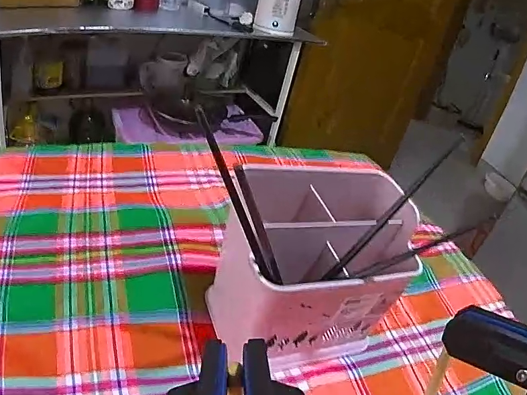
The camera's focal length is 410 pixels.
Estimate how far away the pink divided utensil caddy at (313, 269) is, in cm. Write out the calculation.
True size ≈ 16.9 cm
Endpoints: (310, 360), (317, 167)
Size in pixels = √((317 - 310)² + (360 - 167)²) = 193 px
Distance from the camera = focal length × true size / size in pixels = 410 × 16.9 / 193 = 35.9 cm
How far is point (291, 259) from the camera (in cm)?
31.4
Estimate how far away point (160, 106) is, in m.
1.391
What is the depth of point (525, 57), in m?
2.189
